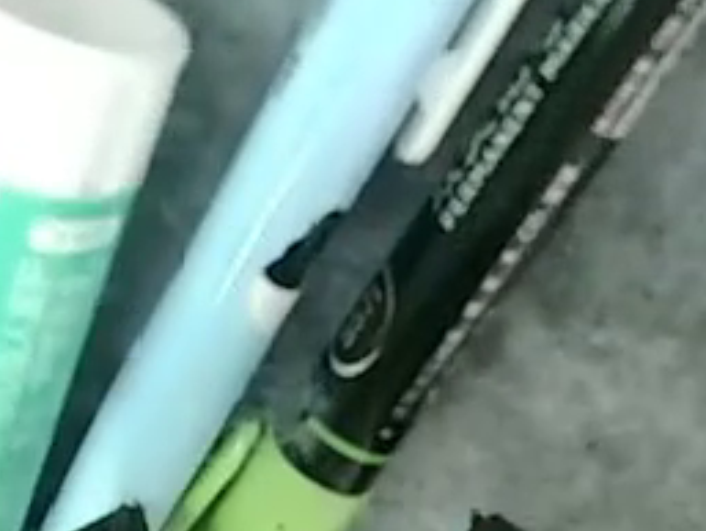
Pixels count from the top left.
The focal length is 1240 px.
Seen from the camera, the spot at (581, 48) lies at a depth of 4.2 in.
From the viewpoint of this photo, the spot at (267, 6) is 4.2 in away.
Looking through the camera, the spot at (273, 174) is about 4.3 in away.
